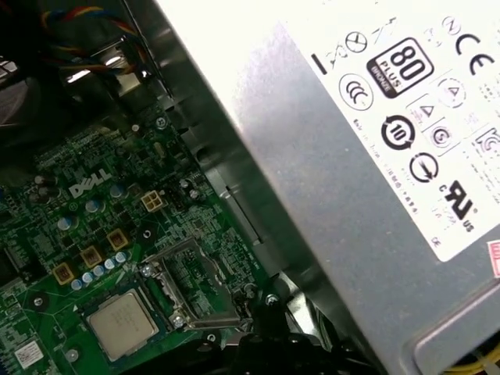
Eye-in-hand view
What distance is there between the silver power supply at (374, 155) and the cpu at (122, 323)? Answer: 18.0 cm.
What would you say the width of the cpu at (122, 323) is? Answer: 3.3 cm.
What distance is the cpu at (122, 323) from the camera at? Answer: 18.1 cm.
